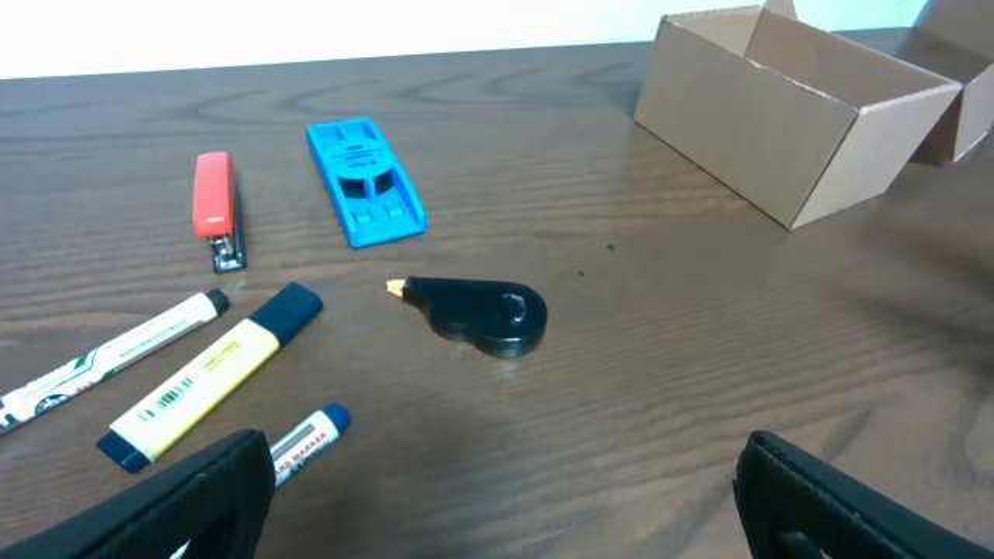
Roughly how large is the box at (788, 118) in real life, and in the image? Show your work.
Real span ≈ 22.2 cm
Edges: (655, 61), (901, 167)
Span in pixels = √((901 - 655)² + (167 - 61)²) = 268 px
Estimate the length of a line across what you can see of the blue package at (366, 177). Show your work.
Real span ≈ 5.4 cm
Edges: (330, 193), (400, 164)
Span in pixels = √((400 - 330)² + (193 - 164)²) = 76 px
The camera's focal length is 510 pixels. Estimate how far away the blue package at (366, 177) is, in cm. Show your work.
Distance = focal length × real span / span in pixels = 510 × 5.4 / 76 = 36.2 cm
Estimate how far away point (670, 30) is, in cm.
42.4
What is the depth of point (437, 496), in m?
0.224
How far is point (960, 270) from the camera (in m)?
0.375
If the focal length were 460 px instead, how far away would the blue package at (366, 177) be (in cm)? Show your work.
Distance = focal length × real span / span in pixels = 460 × 5.4 / 76 = 32.7 cm
